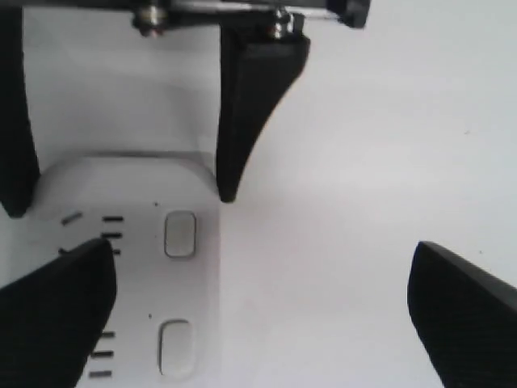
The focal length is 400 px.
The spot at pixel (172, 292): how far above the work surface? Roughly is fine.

3 centimeters.

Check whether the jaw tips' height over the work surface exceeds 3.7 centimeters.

Yes.

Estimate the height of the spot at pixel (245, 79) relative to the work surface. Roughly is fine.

7 centimeters.

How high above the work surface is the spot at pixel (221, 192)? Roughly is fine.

3 centimeters.

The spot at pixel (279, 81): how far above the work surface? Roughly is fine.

7 centimeters.

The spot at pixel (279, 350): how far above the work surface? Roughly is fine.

0 centimeters.

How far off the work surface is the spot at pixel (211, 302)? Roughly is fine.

3 centimeters.

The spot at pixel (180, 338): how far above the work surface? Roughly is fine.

3 centimeters.

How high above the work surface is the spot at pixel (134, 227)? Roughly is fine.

3 centimeters.

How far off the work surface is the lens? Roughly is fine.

19 centimeters.

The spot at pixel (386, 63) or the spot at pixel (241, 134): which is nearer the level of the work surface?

The spot at pixel (386, 63).

